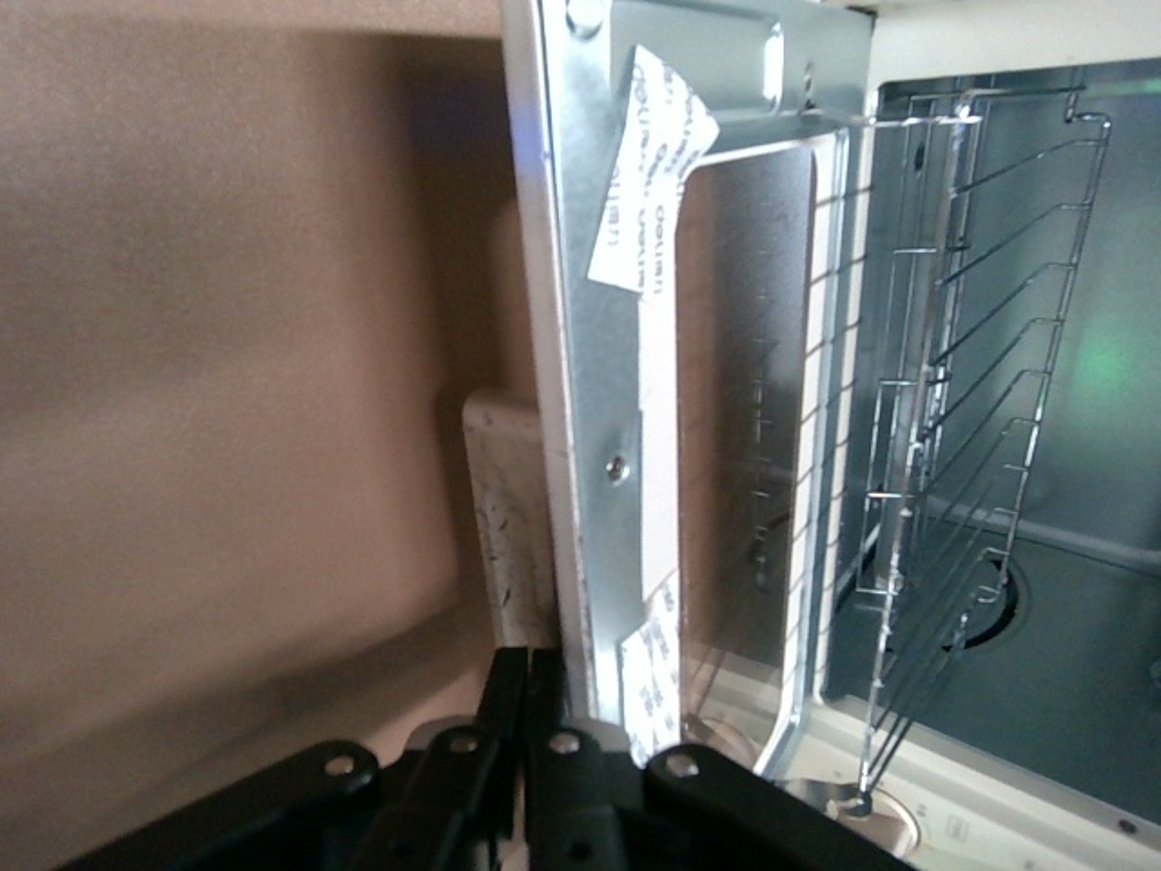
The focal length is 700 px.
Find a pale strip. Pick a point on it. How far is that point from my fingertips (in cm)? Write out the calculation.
Where the fingertips would meet: at (544, 677), depth ≈ 15.5 cm
Pale strip: at (508, 527), depth ≈ 13.7 cm
Ahead = object depth - fingertip depth = 13.7 - 15.5 = -1.8 cm
Right of the fingertips ≈ -0.6 cm
Down from the fingertips ≈ -3.6 cm
Distance = √(ahead² + right² + down²) = √((-1.8)² + (-0.6)² + (-3.6)²) = 4.1 cm
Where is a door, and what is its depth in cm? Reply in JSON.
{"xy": [626, 362], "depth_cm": 11.7}
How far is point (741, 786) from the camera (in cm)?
9.7
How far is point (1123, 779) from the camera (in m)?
0.28
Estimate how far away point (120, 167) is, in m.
0.10
